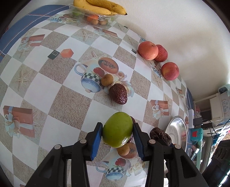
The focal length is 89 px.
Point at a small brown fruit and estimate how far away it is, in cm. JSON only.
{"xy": [107, 80], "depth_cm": 16.3}
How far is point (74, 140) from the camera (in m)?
0.126
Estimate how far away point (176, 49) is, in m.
0.308
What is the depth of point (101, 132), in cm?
10.7
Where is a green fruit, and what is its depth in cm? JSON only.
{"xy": [117, 130], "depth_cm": 9.8}
